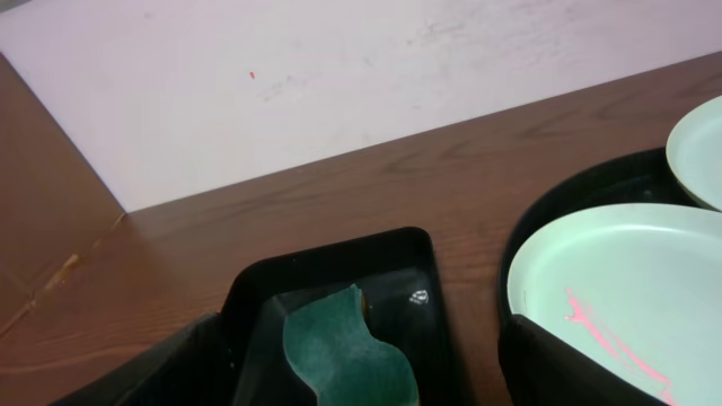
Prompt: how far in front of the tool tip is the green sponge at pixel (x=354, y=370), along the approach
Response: 3.8 inches

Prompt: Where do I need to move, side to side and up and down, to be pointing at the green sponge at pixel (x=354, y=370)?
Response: left: 0.2 inches, down: 5.2 inches

